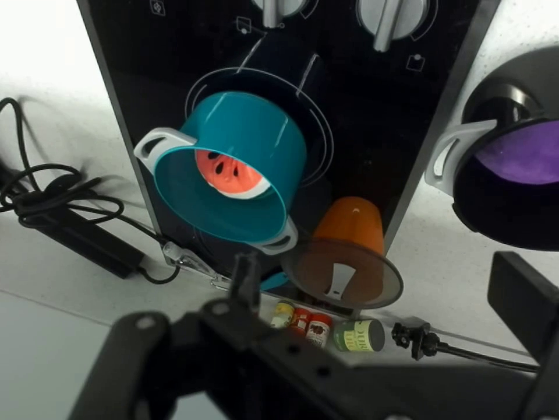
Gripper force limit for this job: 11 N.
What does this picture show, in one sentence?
It shows a toy kitchen setup seen from above, with pots, a see-through lid and small bottles on and around a black stove top.
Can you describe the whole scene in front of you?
A black stove top with knobs lies on a white surface, and a pot holding a piece that looks like watermelon is tipped over it. A see-through lid and an orange object are nearby, along with a few small bottles or jars. A dark pot with something purple inside is on the right, and black cables lie on both sides.
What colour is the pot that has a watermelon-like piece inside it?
The pot is teal.
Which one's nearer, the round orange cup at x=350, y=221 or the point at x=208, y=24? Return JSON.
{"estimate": "point at x=208, y=24"}
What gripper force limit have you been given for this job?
11 N
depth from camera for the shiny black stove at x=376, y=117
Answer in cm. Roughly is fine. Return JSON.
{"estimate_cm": 34}
